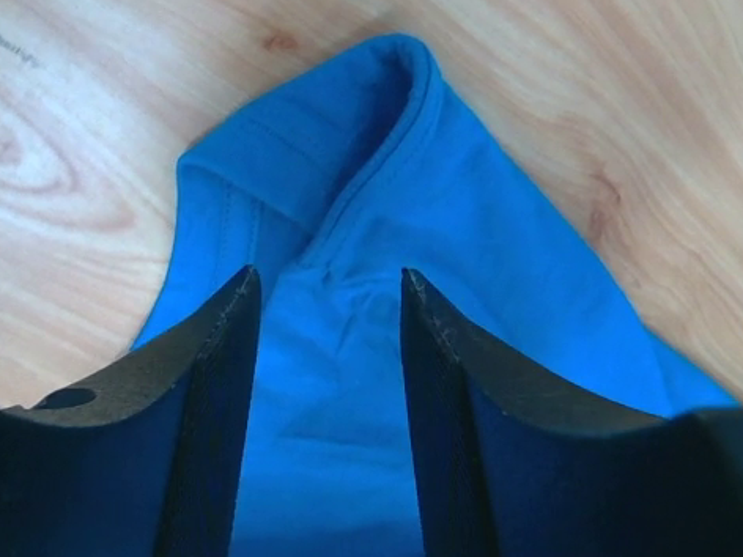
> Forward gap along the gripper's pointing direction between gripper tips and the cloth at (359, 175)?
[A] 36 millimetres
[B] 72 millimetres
A
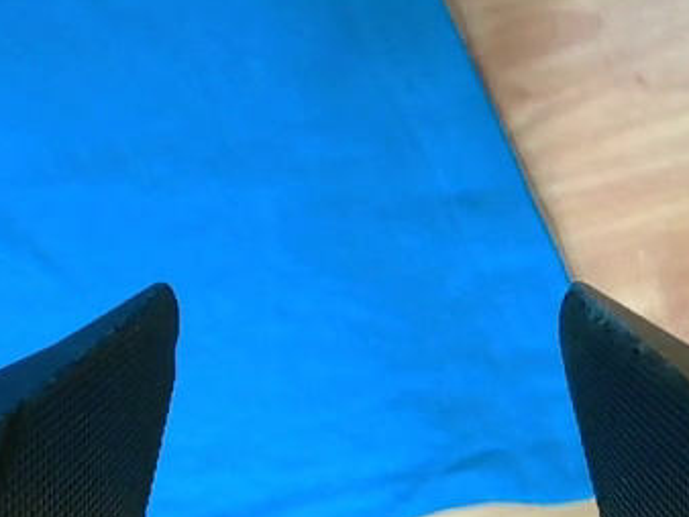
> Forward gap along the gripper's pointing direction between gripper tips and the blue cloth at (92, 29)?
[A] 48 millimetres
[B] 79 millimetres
B
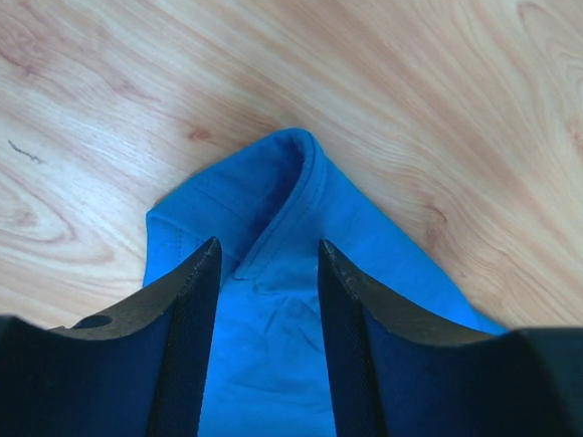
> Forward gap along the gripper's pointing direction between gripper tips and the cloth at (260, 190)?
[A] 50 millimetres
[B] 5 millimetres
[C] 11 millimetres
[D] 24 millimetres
D
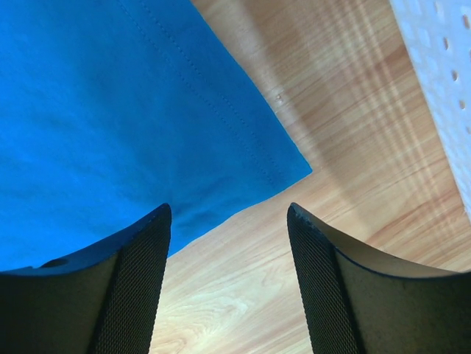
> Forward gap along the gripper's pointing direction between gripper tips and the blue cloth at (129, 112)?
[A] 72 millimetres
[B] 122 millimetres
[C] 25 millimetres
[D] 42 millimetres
C
